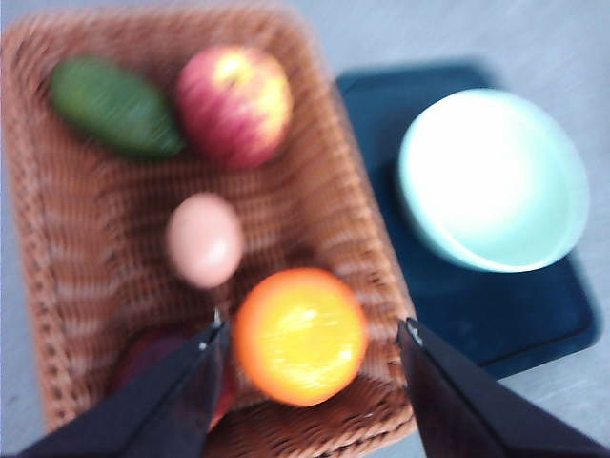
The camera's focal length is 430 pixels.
| the red-yellow apple @ (233, 88) width (inches) | 2.7 |
| width across the orange @ (299, 331) (inches) | 3.0 |
| true width of the tan egg @ (204, 228) (inches) | 1.8 |
| object width the dark green fruit @ (111, 104) (inches) | 1.8 |
